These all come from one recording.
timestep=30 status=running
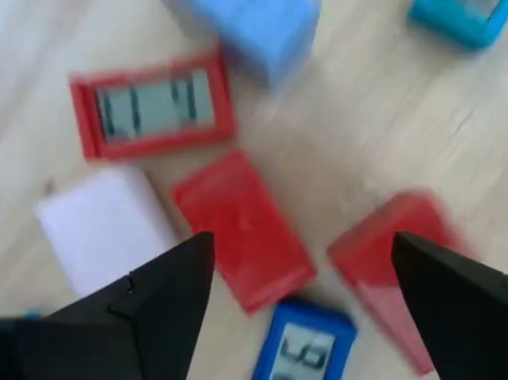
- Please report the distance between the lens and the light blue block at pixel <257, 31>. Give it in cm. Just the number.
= 10.2
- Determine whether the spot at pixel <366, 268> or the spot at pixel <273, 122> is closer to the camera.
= spot at pixel <366, 268>
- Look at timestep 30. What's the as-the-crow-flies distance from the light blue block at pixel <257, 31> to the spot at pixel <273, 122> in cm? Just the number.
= 4.9
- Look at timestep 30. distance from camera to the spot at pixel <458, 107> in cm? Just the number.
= 13.9
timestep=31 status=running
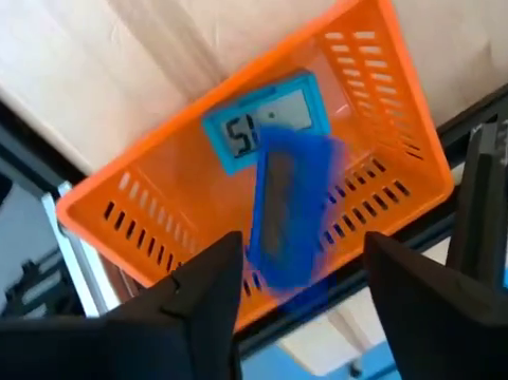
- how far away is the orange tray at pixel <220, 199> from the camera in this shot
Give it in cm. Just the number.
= 20.8
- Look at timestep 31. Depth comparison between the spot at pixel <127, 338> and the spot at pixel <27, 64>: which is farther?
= spot at pixel <27, 64>
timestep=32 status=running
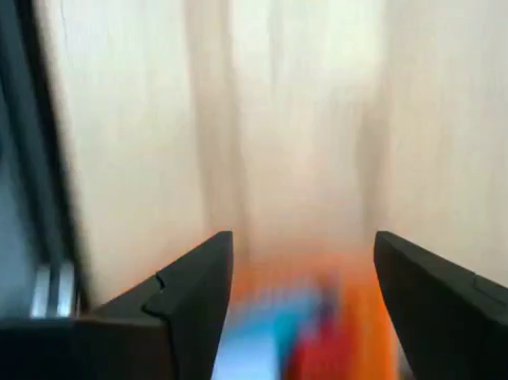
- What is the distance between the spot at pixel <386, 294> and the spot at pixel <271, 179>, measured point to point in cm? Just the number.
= 12.2
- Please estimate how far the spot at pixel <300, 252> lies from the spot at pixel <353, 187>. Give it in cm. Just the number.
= 5.4
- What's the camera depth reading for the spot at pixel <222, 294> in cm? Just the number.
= 9.1
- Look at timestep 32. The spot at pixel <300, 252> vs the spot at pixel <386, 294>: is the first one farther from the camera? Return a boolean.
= True
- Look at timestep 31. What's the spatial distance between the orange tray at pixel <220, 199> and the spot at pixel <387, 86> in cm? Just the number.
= 11.1
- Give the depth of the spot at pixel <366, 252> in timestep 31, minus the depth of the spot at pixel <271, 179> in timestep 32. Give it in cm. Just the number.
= -10.5
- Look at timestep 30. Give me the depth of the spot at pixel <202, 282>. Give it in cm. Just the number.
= 9.4
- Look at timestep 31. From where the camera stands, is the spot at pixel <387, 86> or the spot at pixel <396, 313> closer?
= spot at pixel <396, 313>
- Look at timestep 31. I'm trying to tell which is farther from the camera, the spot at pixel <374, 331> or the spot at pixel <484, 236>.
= spot at pixel <374, 331>
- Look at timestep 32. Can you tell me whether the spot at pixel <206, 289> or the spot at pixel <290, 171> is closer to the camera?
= spot at pixel <206, 289>
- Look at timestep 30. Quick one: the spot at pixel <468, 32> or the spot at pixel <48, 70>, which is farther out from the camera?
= spot at pixel <48, 70>
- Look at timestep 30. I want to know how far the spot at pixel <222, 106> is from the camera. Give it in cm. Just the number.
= 13.5
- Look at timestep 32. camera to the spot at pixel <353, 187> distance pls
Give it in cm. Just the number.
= 21.6
